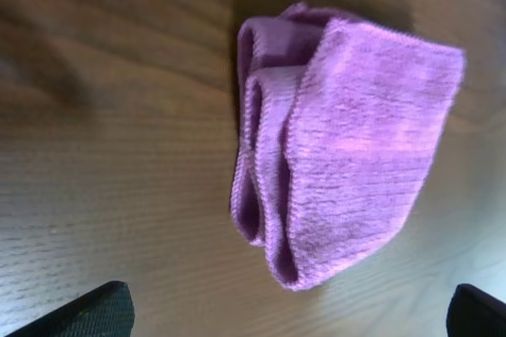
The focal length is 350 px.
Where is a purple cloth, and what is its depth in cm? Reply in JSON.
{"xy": [349, 85], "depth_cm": 16.3}
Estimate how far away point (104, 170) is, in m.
0.141
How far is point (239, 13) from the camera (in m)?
0.162
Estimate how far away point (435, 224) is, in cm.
39.3
